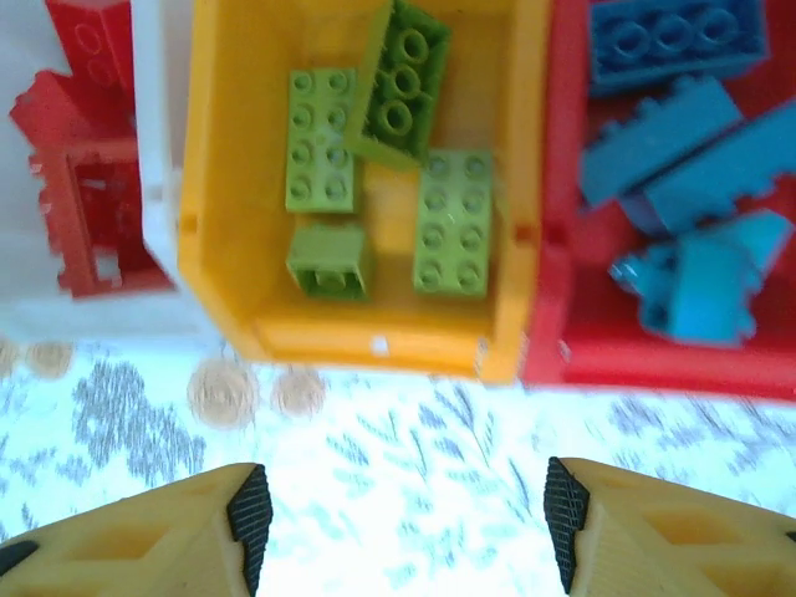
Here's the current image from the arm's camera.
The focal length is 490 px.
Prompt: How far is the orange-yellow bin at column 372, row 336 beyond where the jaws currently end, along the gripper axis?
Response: 3.9 in or so.

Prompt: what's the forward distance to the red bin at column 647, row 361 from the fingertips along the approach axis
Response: Approx. 3.2 in.

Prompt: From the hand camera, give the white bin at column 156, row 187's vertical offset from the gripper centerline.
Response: That's 1.4 in up, gripper frame.

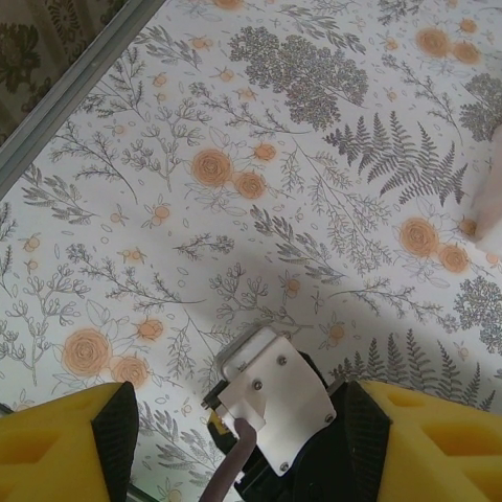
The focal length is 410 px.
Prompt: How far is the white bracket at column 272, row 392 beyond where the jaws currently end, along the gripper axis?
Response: 4.1 in or so.

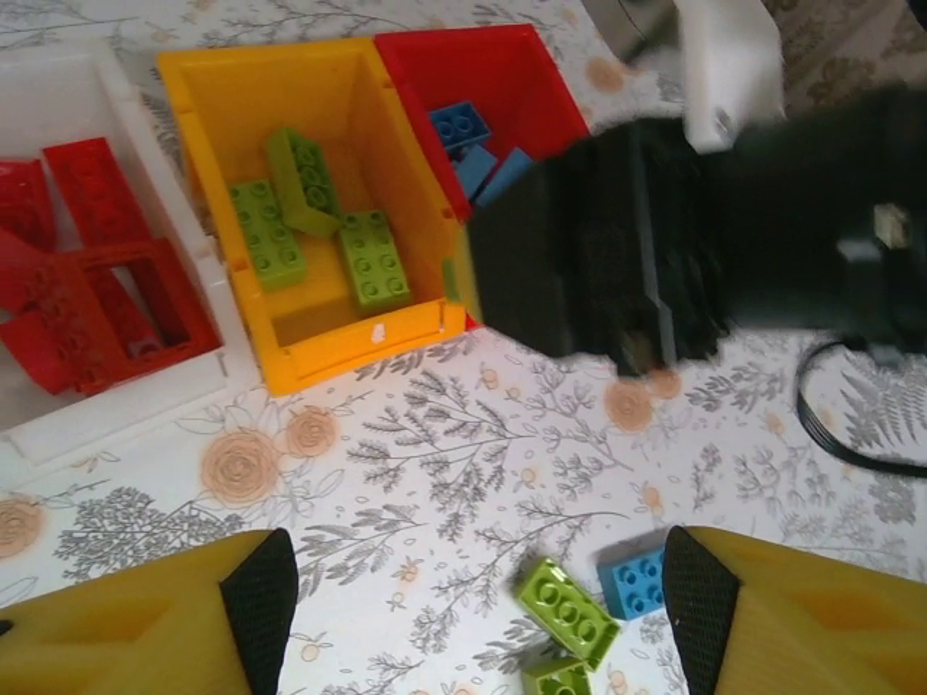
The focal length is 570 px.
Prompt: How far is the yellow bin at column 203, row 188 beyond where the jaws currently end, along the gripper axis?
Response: 8.2 in or so.

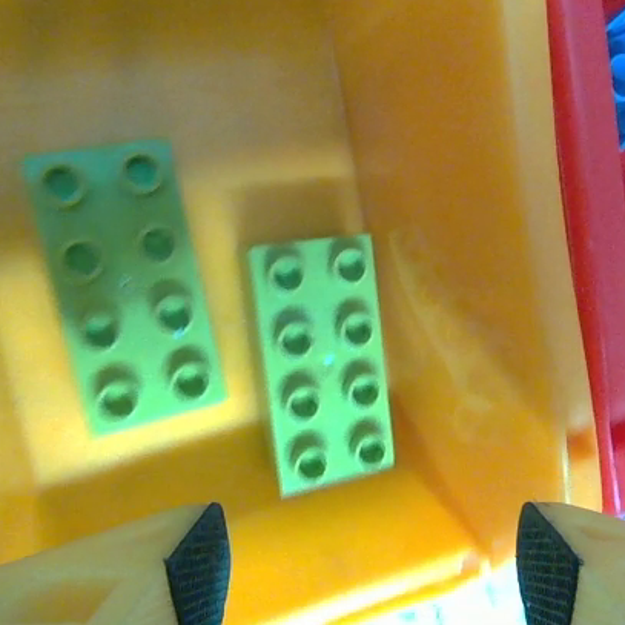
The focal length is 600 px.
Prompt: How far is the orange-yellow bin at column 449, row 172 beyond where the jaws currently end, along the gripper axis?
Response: 2.1 in or so.

